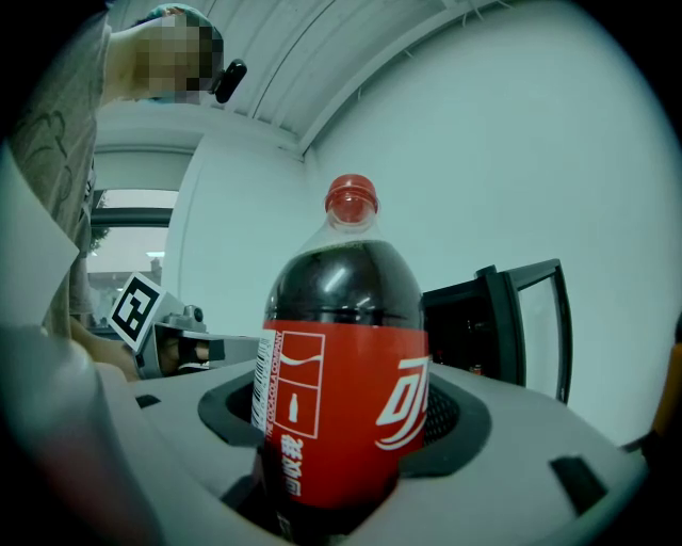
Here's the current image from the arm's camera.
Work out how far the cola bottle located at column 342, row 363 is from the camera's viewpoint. Close to 0.057 m.
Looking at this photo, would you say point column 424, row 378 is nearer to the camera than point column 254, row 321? Yes.
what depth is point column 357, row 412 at Point column 357, row 412 sits about 0.052 m away.
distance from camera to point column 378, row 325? Maybe 0.063 m.
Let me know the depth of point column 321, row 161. Approximately 1.330 m.
